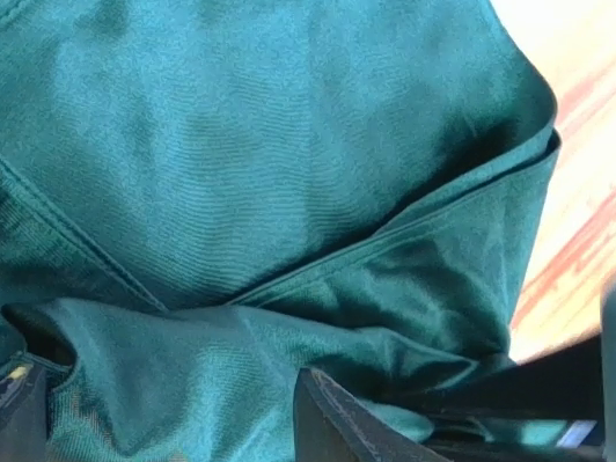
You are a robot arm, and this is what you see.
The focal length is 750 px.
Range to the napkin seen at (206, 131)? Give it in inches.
The depth is 8.9 inches.
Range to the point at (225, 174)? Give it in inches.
The depth is 9.1 inches.
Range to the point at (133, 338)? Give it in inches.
The depth is 7.7 inches.
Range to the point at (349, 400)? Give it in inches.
The depth is 4.9 inches.
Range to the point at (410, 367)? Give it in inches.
The depth is 11.0 inches.
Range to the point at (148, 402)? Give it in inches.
The depth is 7.7 inches.
